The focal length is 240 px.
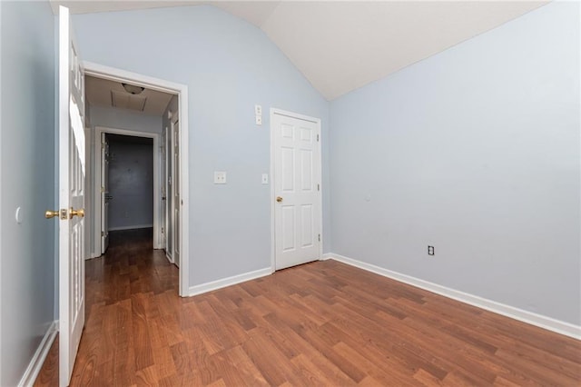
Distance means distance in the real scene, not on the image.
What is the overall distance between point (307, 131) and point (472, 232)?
2.19 m

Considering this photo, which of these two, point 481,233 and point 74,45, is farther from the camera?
point 481,233

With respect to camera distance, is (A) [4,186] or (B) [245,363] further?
(B) [245,363]

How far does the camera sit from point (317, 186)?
345 cm

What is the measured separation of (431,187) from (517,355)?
55.8 inches

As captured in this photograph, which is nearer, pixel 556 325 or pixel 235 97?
pixel 556 325

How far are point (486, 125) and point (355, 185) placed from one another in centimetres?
148

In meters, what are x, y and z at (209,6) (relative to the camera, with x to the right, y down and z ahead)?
(-0.84, -1.94, 2.49)

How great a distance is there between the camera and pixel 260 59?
2.87 metres

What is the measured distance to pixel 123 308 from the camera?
2076 millimetres

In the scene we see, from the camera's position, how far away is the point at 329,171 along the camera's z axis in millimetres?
3580

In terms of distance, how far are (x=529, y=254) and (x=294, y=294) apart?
6.37 ft

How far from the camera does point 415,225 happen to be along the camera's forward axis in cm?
255

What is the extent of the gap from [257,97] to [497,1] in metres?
2.24

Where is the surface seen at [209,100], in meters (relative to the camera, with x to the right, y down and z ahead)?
(-0.84, -0.96, 2.48)

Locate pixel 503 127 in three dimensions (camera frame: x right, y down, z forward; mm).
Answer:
(1748, -540, 1967)

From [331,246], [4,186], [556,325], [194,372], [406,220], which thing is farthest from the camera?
[331,246]

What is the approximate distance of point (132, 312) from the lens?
2.02 metres

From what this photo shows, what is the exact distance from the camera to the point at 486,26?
2.01 metres

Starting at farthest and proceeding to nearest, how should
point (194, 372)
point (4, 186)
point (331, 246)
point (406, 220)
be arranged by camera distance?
point (331, 246) > point (406, 220) > point (194, 372) > point (4, 186)

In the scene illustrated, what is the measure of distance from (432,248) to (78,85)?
323cm

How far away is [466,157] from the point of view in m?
2.18

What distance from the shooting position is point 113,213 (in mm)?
6301
